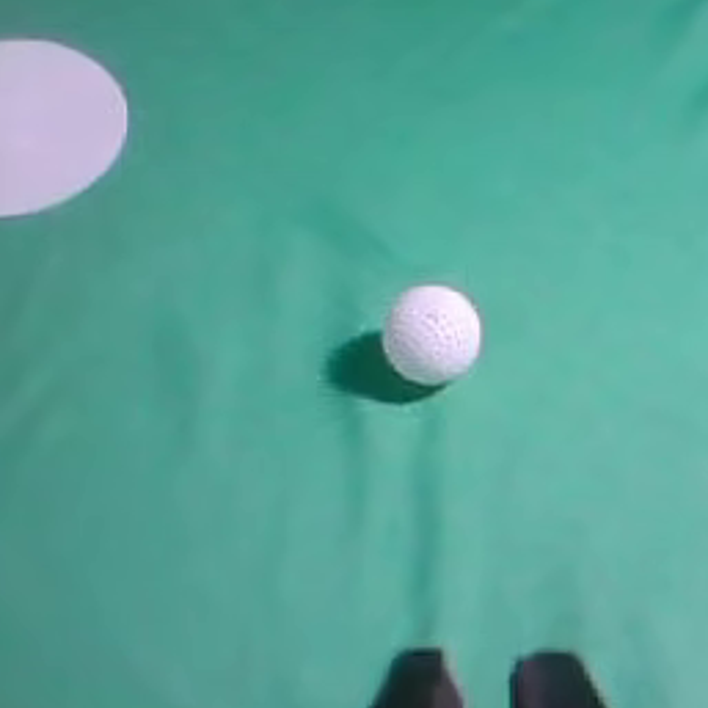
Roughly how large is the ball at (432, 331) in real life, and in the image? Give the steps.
Actual size ≈ 3.9 cm
Endpoints: (432, 285), (432, 384)
Size in pixels = 384 - 285 = 99 px
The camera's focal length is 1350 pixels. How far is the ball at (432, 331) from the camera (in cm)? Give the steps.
Distance = focal length · actual size / size in pixels = 1350 · 3.9 / 99 = 53.2 cm
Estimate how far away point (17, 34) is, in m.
0.73
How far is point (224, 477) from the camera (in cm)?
52.3
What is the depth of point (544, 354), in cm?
56.0
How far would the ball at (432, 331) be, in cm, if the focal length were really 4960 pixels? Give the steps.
Distance = focal length · actual size / size in pixels = 4960 · 3.9 / 99 = 195.4 cm
